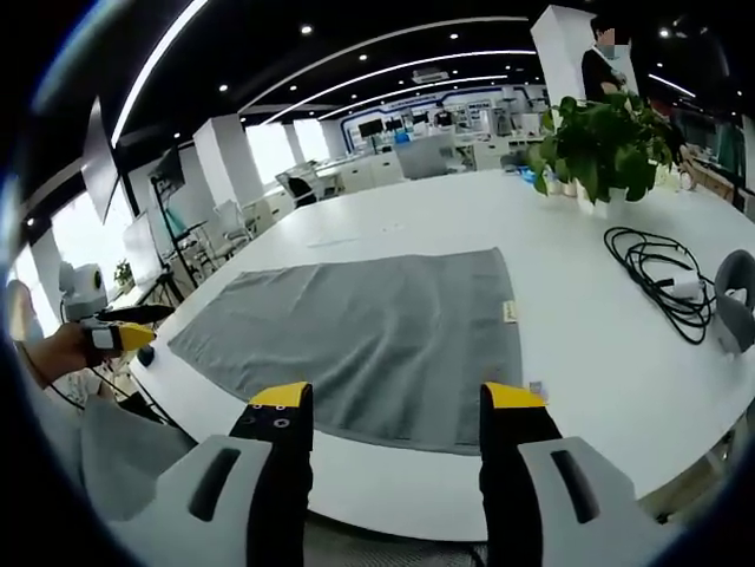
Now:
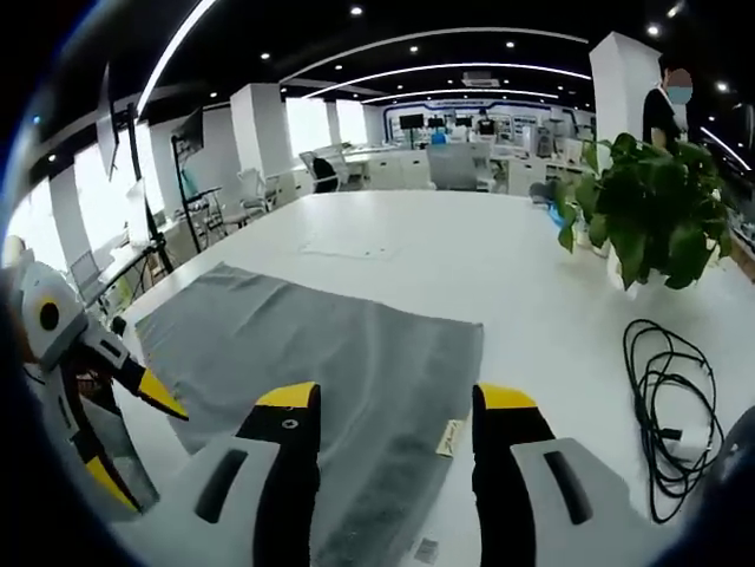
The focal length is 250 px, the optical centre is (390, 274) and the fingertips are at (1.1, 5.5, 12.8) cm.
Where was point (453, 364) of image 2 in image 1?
[489, 273]
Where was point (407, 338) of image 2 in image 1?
[447, 270]
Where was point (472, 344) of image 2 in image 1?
[496, 259]
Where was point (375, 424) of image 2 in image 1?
[453, 321]
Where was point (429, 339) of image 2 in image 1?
[466, 265]
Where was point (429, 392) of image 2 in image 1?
[482, 293]
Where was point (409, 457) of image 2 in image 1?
[489, 329]
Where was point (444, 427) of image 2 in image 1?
[501, 307]
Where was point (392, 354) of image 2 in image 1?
[442, 279]
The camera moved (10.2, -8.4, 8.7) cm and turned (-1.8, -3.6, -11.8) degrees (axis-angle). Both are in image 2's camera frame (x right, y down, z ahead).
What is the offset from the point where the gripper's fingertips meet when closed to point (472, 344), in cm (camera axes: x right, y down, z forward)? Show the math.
Same point in image 1: (496, 259)
Lens distortion: small
Corrected for the turn = (496, 259) rotated by (1.8, 3.6, 11.8) degrees = (517, 275)
Shift in y = 275 − 344 = -69 px
Pixels from centre = 275 − 274 = 1 px
Depth = (focal length × move down − pixels from centre × move ahead) / shift = (250 × (-8.4) − 1 × 8.7) / (-69) = (-2100 − 8.7) / (-69) = -2108.7 / (-69) = 30.6 cm
Right of the camera ≈ 10.8 cm
Down from the camera ≈ 9.1 cm
From the fingertips = (right, down, depth) − fingertips = (10.8, 9.1, 30.6) − (1.1, 5.5, 12.8) = (9.7, 3.6, 17.8) cm
Would closing now pinch that exact spot? no
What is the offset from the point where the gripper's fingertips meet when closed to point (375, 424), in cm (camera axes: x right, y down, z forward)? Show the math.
Same point in image 1: (453, 321)
Lens distortion: too large to triangulate
Depth ≈ 21.8 cm
Right of the camera ≈ -1.5 cm
Down from the camera ≈ 15.1 cm
From the fingertips = (right, down, depth) − fingertips = (-1.5, 15.1, 21.8) − (1.1, 5.5, 12.8) = (-2.6, 9.6, 9.0) cm
Would closing now pinch that exact spot? no
